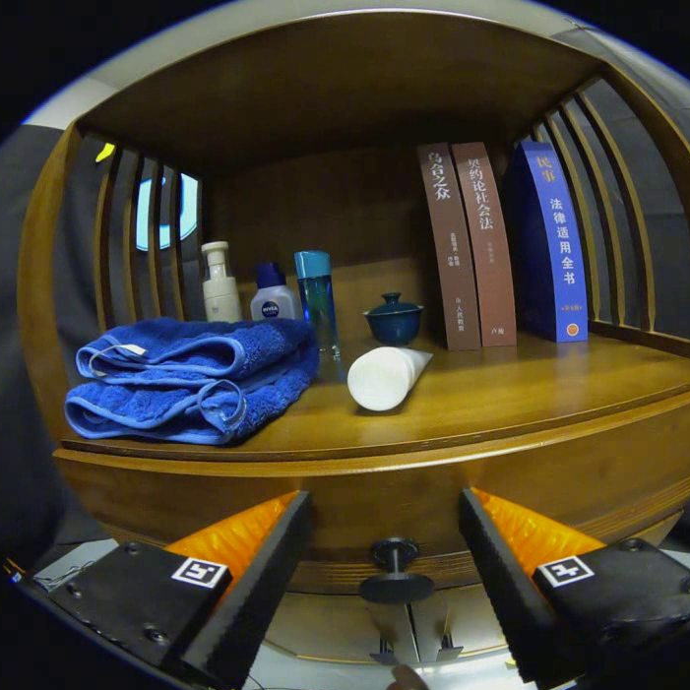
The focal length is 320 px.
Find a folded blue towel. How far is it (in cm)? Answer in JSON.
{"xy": [193, 379], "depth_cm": 18.1}
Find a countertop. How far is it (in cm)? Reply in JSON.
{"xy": [537, 388], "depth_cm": 19.1}
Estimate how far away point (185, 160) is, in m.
0.309
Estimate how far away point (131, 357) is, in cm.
19.1
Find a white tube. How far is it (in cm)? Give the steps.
Position in the image: (386, 376)
Edge pixels: (359, 357), (410, 390)
Size in pixels = √((410 − 359)² + (390 − 357)²) = 61 px
Real size ≈ 3.7 cm
Distance = focal length × real size / size in pixels = 320 × 3.7 / 61 = 19.4 cm
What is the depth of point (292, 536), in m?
0.106
